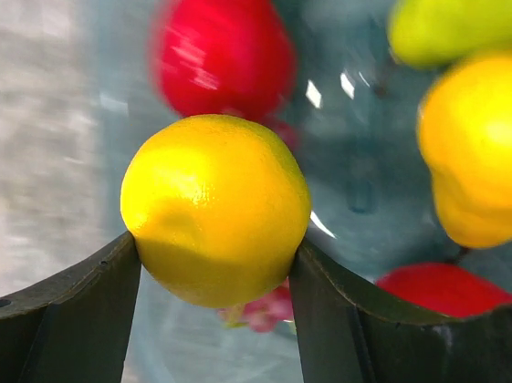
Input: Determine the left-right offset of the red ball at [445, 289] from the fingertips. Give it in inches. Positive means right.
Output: 3.5
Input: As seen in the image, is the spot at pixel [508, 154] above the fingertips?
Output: yes
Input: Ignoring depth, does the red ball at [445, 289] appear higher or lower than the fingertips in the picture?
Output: lower
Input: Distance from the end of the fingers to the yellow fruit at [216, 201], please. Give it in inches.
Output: 1.5
